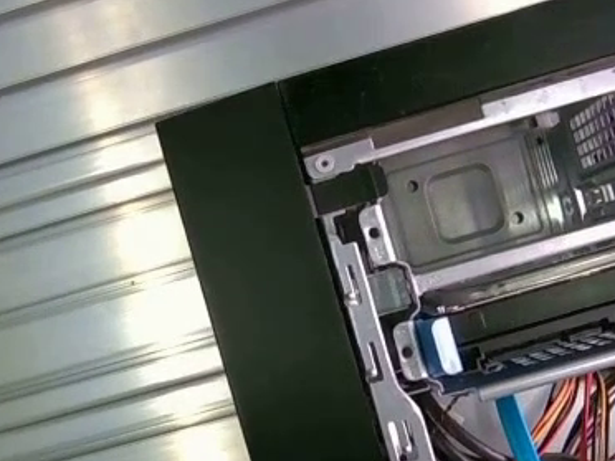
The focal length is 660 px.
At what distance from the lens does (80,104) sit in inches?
14.59

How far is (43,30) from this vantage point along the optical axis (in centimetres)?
37.4

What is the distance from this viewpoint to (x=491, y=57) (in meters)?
0.18

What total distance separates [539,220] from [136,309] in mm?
223

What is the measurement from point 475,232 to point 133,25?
0.22m

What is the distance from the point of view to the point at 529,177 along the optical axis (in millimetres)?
350

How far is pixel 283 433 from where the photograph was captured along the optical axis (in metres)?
0.18

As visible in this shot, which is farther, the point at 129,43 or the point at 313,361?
the point at 129,43

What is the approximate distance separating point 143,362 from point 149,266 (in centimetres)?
5.3

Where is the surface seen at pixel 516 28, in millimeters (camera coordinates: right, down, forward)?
(56, -54, 180)

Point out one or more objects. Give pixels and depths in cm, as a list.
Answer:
- disk [586,327]: 19.5 cm

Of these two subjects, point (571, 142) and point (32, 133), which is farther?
point (32, 133)

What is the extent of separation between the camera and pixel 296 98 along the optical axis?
182mm

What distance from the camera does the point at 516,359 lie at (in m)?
0.20

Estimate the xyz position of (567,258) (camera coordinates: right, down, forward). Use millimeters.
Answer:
(80, 9, 201)

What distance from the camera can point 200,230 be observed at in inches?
7.16

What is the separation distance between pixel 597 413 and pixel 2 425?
0.31 meters

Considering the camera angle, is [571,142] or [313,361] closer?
[313,361]
